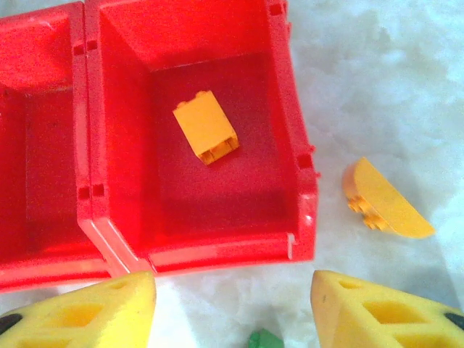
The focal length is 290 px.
1. The tray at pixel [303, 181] is to the right of the end effector, true? Yes or no?
yes
2. What distance along the pointing axis separates the jaws from the tray? (in cm) Just the number.
6.0
3. Going 20 centimeters along the direction the fingers point: short of the orange half-round brick still? Yes or no?
no
4. Is the robot's tool lined up with the orange half-round brick, allowing 4.7 centimeters of error? Yes or no?
no
